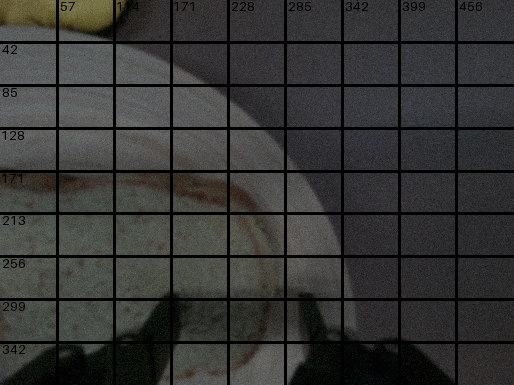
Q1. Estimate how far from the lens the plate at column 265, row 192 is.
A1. 15.0 centimetres

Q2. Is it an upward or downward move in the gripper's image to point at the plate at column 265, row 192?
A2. Up

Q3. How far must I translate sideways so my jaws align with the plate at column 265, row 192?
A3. 1.4 centimetres right

